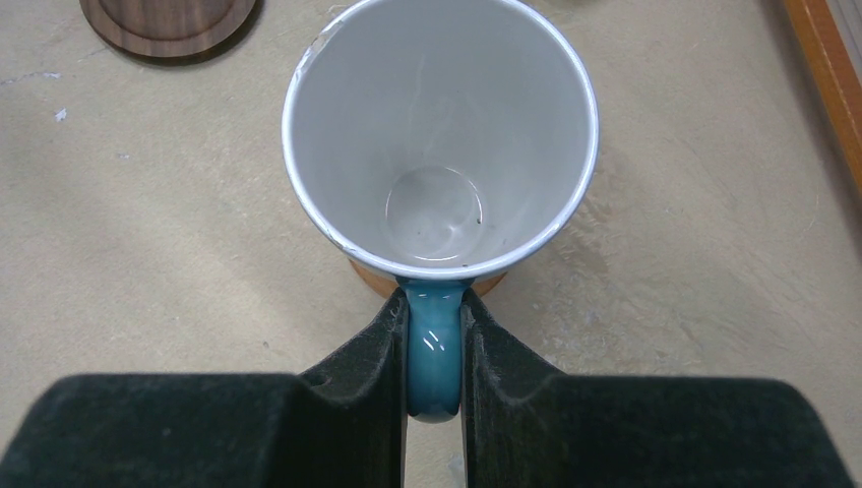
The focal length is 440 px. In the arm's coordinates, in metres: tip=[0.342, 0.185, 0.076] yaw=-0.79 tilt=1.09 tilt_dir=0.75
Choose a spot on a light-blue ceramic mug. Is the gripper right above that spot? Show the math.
Light-blue ceramic mug: at (441, 117)
Where the gripper would land: (434, 296)
Gap right in the picture ≈ 0.003 m
Gap up in the picture ≈ 0.064 m
Picture right, in the arm's axes = (cos(yaw), sin(yaw)) = (cos(-0.79), sin(-0.79)) = (0.704, -0.710)
Picture up, in the arm's axes = (-sin(yaw), cos(yaw)) = (0.710, 0.704)
Move = gap right × picture right + gap up × picture up = 0.003 × (0.704, -0.710) + 0.064 × (0.710, 0.704) = (0.048, 0.043) m
Target = tip + move = (0.342, 0.185) + (0.048, 0.043) = (0.390, 0.228) m
Distance to move = √(0.048² + 0.043²) = 0.064 m
Lined up (within 0.02 m)? 0.064 ≥ 0.02, so no
